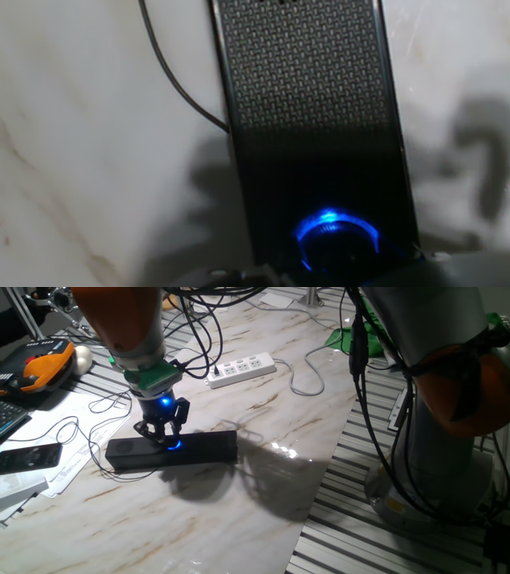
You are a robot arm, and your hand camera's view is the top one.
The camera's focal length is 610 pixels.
Is pixel x=345, y=51 at less than 4.1 in from the camera?
no
Is the knob seen at x=336, y=238 at less than 11 in from the camera?
yes
Is pixel x=85, y=203 at less than 20 in from the camera?
yes
Is pixel x=310, y=121 at less than 17 in from the camera?
yes
Is pixel x=93, y=224 at less than 5 in from the camera?
no
Is pixel x=230, y=156 at less than 16 in from the camera?
yes
Find the depth of pixel x=184, y=187. Answer in inches.
approximately 11 in
So is pixel x=146, y=31 further from the camera than 6 in, would you say?
yes
